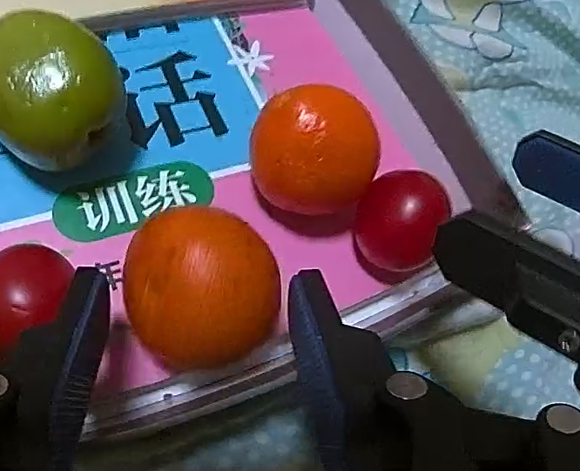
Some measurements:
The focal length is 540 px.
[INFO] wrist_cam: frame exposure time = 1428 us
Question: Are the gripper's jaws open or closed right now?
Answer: Open, with a gap between them

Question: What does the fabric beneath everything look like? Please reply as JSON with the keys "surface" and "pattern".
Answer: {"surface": "pale blue-green cloth", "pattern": "printed with small dots and light shapes"}

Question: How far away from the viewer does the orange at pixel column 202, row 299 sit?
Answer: 4.3 inches

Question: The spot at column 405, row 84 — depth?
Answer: 7.9 inches

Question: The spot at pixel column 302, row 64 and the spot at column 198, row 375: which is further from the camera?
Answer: the spot at pixel column 302, row 64

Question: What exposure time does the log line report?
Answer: 1428 us

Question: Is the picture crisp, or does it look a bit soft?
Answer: It looks a bit soft and grainy, though the main objects are still easy to make out.

